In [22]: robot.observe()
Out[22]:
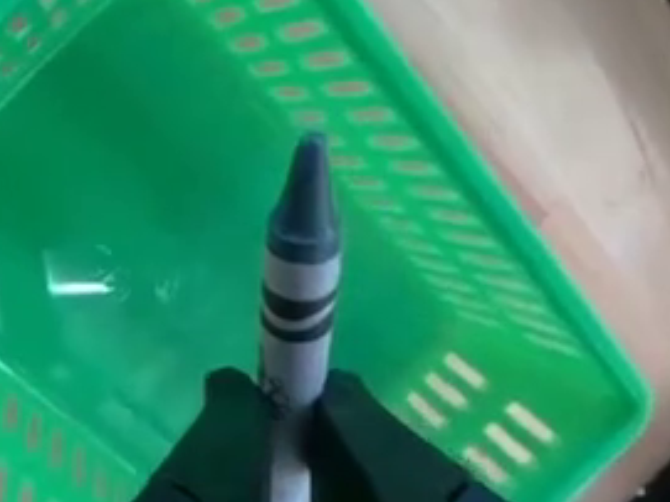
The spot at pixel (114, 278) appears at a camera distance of 18.5 cm.
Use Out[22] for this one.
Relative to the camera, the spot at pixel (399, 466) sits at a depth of 7.9 cm.
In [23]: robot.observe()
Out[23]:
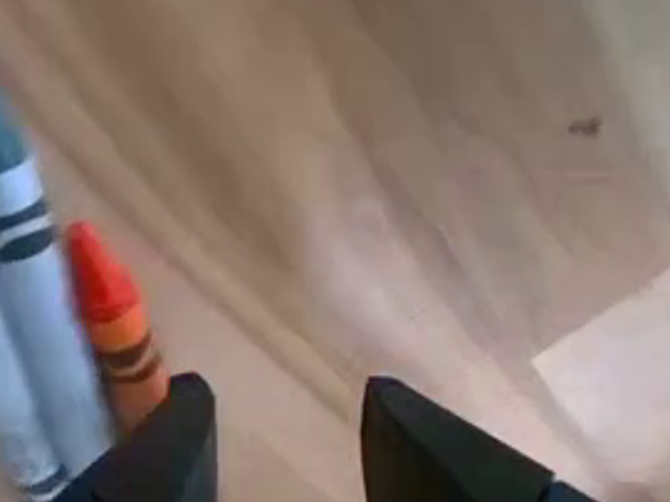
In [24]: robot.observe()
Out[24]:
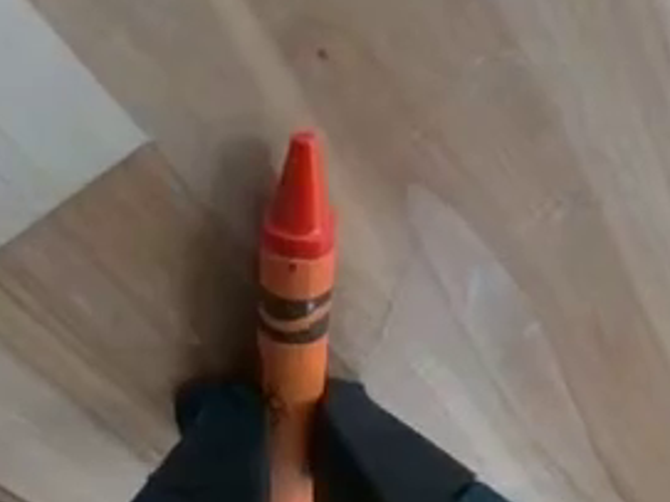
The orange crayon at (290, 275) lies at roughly 8.7 cm from the camera.
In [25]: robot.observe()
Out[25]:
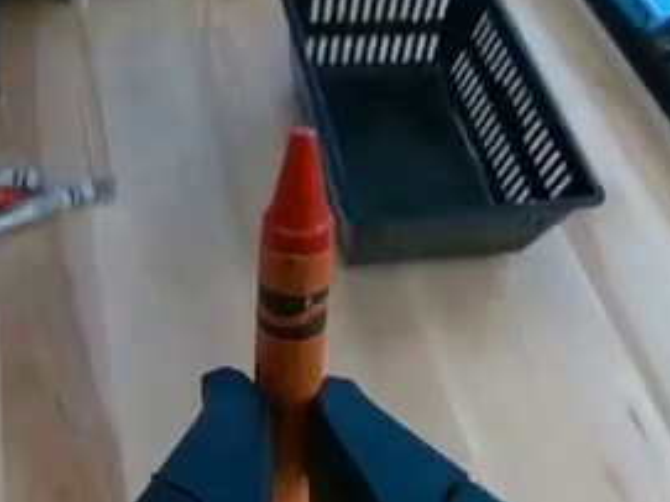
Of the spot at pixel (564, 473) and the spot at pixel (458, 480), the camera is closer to the spot at pixel (458, 480).
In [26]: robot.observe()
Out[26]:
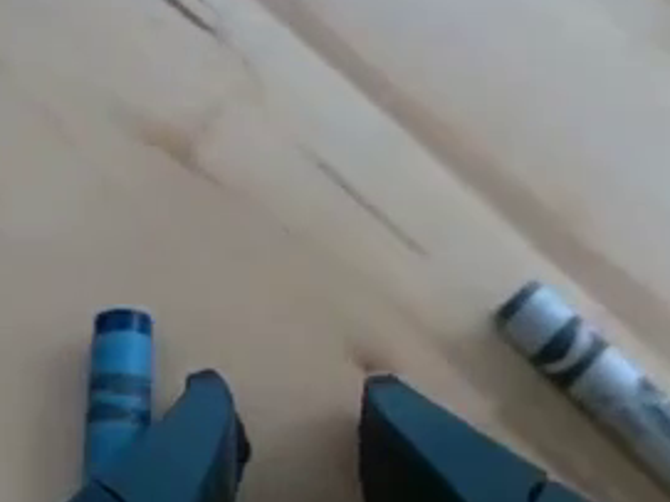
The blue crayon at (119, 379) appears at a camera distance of 8.9 cm.
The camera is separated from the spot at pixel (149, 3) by 12.4 cm.
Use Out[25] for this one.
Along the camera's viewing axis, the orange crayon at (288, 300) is 9.1 cm out.
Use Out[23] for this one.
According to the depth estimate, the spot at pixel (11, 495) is 12.4 cm from the camera.
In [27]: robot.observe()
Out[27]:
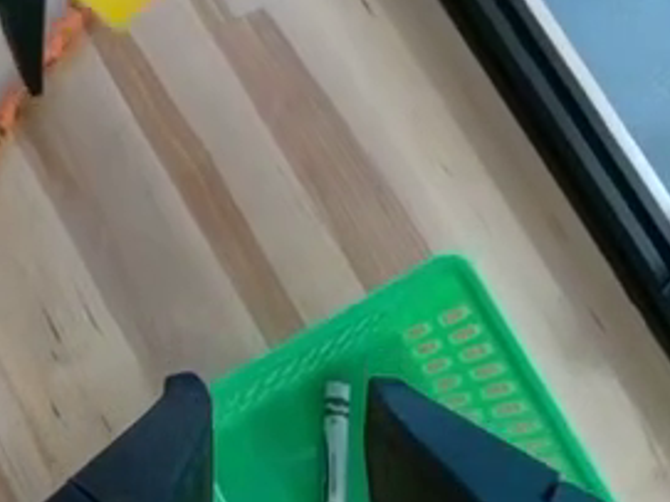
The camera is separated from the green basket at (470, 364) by 27.7 cm.
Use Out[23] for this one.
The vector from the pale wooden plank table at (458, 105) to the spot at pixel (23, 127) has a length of 5.7 cm.
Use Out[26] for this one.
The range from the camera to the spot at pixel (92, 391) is 9.1 cm.
